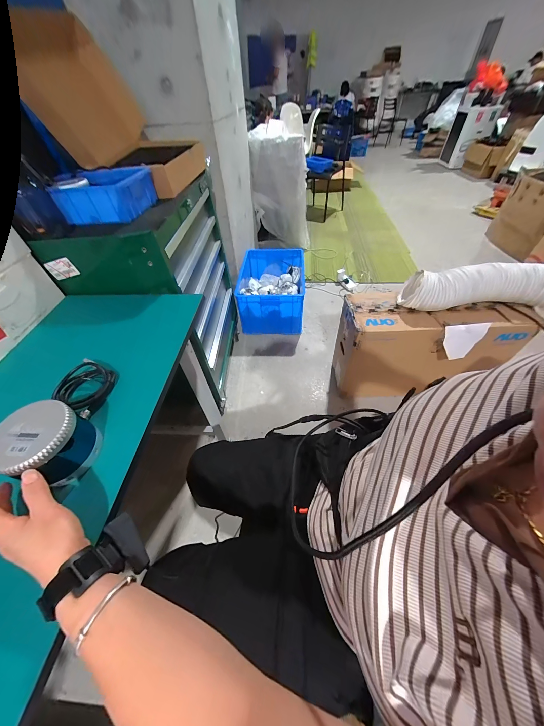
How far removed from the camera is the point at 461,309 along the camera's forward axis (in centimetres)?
100.0

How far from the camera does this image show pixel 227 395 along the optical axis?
1.303 meters

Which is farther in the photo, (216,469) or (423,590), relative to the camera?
(216,469)

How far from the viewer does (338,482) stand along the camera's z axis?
1.275 ft

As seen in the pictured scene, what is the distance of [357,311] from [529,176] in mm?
2066

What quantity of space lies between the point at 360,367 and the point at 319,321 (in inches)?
26.38

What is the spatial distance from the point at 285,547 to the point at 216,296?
118.3cm

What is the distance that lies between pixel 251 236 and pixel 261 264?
43.2 cm

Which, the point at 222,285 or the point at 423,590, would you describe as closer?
the point at 423,590

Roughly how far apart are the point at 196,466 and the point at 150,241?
0.547 meters

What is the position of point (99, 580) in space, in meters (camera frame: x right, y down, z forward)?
(-0.176, 0.221, 0.247)

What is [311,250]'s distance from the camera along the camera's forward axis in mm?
2376

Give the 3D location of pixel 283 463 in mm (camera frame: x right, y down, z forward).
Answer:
(25, 215, 519)

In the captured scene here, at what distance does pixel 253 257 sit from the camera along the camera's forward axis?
70.99 inches

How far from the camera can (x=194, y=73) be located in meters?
0.925

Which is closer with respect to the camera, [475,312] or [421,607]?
[421,607]

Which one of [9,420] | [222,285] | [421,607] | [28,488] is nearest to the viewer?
[421,607]

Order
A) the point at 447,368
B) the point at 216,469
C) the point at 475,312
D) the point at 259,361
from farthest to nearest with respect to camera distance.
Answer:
the point at 259,361 → the point at 447,368 → the point at 475,312 → the point at 216,469

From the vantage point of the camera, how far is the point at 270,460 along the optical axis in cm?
52.6

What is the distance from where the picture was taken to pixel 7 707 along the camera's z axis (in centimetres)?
26.0

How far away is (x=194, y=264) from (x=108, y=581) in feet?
3.768

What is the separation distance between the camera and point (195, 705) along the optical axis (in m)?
0.188

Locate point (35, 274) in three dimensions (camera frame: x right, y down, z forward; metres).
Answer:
(-0.573, -0.215, 0.590)
